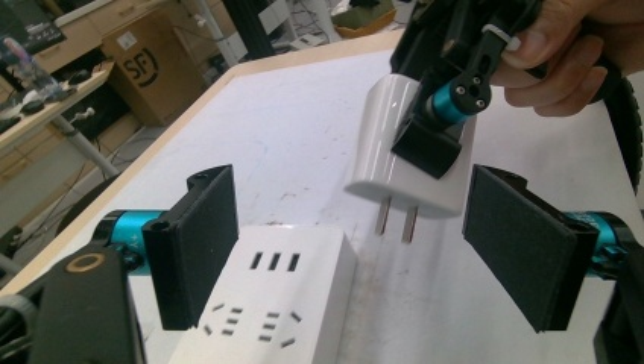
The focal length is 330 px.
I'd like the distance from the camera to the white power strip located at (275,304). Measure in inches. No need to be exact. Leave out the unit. 7
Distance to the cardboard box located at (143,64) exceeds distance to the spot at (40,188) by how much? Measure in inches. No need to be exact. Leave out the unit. 30
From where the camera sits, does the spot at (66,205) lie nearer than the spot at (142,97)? Yes
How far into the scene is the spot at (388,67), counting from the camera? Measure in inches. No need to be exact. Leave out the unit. 17
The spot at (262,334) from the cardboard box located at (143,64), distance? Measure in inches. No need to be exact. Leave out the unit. 99
